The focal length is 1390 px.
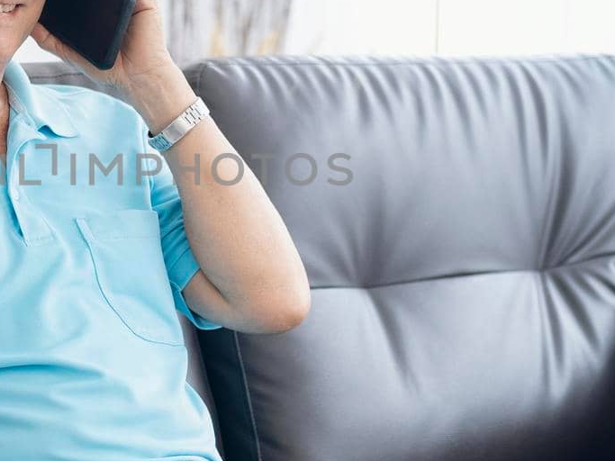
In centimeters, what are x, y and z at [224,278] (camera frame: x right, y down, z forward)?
(-9, 5, 151)

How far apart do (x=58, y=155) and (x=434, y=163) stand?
628 millimetres

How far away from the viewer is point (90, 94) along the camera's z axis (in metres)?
1.60

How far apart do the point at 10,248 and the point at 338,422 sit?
53cm

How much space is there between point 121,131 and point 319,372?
0.39 m

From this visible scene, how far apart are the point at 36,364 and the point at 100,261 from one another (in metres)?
0.15

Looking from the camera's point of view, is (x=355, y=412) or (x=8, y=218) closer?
(x=8, y=218)

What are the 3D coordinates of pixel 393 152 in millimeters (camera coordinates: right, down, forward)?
(114, -105, 1887)

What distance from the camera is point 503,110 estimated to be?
2022 millimetres

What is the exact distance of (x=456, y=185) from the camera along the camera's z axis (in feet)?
6.36

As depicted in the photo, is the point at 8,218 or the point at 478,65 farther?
the point at 478,65

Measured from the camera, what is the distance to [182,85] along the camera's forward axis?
1.54 m

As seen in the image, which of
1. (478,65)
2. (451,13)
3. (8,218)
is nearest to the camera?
(8,218)

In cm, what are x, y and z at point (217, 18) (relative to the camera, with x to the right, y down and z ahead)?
(-24, -56, 363)

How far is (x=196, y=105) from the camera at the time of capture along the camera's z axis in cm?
153

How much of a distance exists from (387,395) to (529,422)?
23cm

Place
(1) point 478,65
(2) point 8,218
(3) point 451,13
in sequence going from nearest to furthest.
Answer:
(2) point 8,218 < (1) point 478,65 < (3) point 451,13

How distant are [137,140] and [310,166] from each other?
305 millimetres

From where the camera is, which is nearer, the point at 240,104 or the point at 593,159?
the point at 240,104

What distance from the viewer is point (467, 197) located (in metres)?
1.94

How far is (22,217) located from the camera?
138 centimetres

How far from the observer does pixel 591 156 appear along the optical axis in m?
2.07

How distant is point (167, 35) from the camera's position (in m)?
3.59
